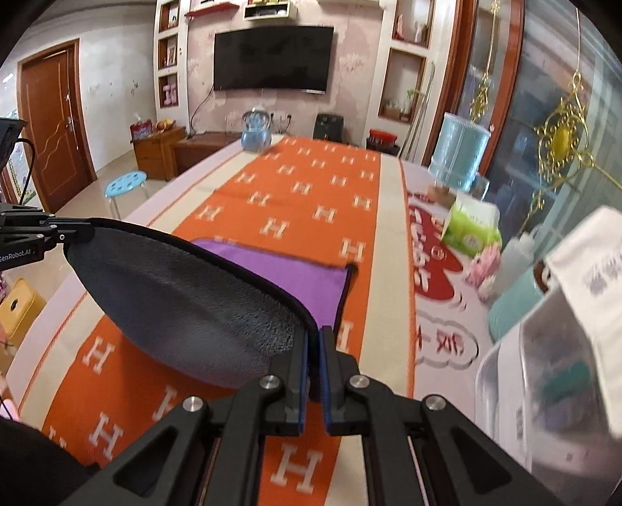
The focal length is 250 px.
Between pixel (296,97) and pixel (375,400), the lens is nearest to pixel (375,400).
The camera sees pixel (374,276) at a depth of 391 mm.
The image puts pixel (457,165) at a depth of 526 mm.
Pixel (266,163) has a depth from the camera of 689 mm.
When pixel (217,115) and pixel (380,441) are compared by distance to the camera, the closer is pixel (380,441).
